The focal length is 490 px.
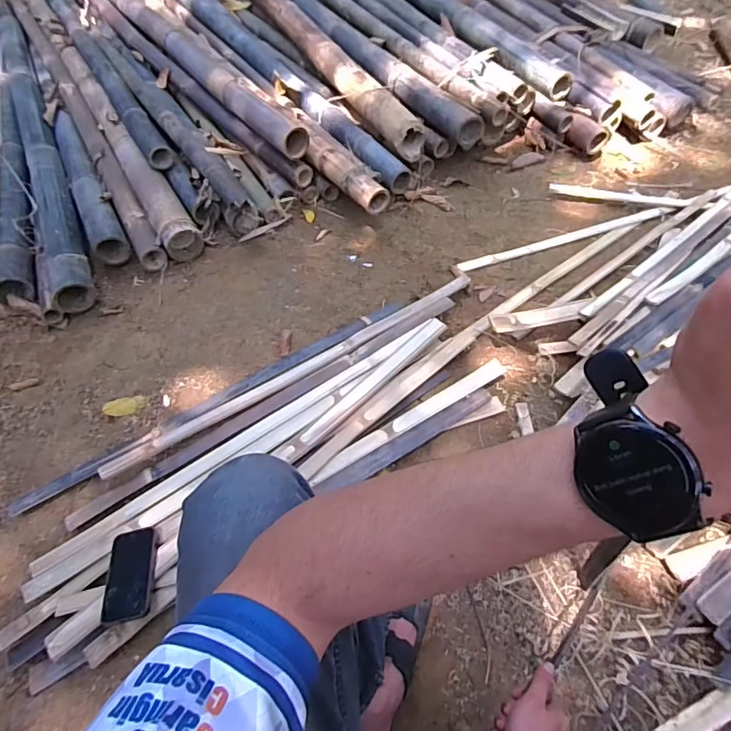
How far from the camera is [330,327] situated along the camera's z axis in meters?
1.144

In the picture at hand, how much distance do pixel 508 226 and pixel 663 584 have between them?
93.2 centimetres

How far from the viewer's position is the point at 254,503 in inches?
16.14

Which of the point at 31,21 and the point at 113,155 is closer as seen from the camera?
the point at 113,155

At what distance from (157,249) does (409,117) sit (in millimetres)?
760

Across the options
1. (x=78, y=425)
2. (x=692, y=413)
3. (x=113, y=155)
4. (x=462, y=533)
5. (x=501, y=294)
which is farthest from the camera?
(x=113, y=155)

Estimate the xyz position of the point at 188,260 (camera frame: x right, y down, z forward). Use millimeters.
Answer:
(-475, -281, 1326)

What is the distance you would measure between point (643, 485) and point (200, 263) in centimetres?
130.0

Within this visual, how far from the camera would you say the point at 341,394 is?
1.007 m

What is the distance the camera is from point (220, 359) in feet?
3.603

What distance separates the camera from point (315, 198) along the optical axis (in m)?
1.436

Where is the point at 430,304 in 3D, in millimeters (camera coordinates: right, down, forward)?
(154, -145, 1164)

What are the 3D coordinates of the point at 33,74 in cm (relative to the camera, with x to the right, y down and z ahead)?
(-121.3, -106.2, 180.2)

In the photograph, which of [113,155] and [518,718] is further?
[113,155]

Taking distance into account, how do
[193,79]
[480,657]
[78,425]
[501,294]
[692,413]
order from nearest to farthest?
[692,413] < [480,657] < [78,425] < [501,294] < [193,79]

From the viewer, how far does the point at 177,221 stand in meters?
1.269

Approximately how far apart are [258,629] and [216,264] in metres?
1.173

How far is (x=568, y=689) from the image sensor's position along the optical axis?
0.719 metres

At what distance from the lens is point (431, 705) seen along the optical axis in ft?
2.358

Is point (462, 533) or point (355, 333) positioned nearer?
point (462, 533)

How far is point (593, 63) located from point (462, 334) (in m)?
1.152

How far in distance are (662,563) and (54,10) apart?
2.863 m

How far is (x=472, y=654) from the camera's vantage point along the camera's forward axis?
75.3cm
